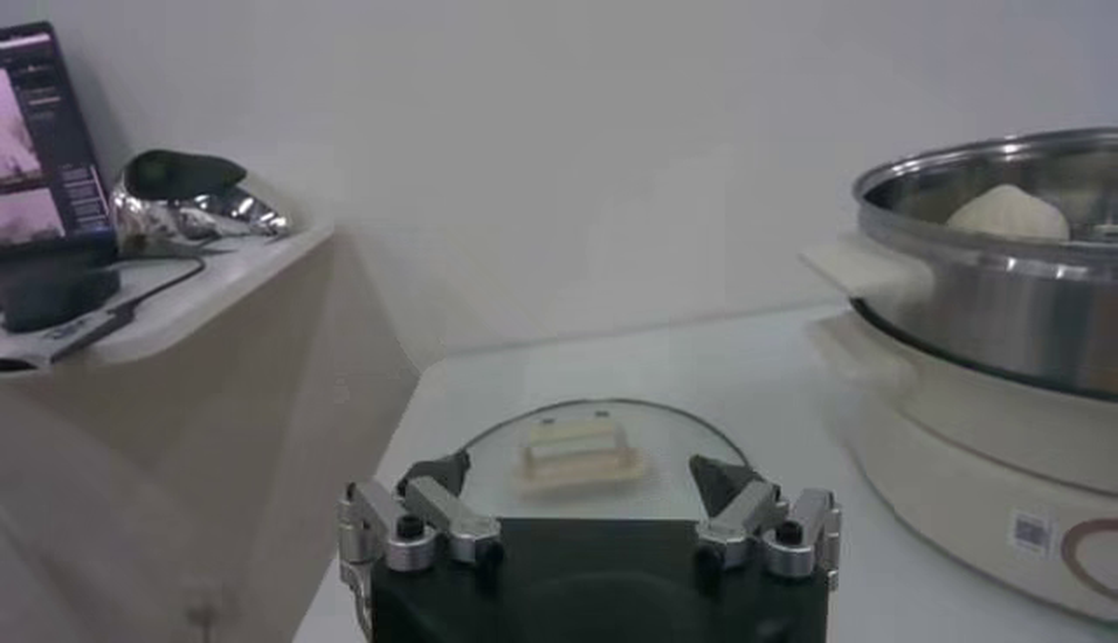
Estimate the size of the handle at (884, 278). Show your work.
Actual span ≈ 7.2 cm
Edge pixels: (815, 247), (922, 295)
Span in pixels = √((922 − 815)² + (295 − 247)²) = 117 px
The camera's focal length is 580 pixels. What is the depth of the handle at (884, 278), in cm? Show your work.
Depth = focal length × actual span ÷ span in pixels = 580 × 7.2 ÷ 117 = 35.7 cm
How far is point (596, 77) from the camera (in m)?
0.630
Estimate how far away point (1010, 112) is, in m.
0.619
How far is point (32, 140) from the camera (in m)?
0.650
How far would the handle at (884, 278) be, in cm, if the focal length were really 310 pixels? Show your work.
Depth = focal length × actual span ÷ span in pixels = 310 × 7.2 ÷ 117 = 19.1 cm
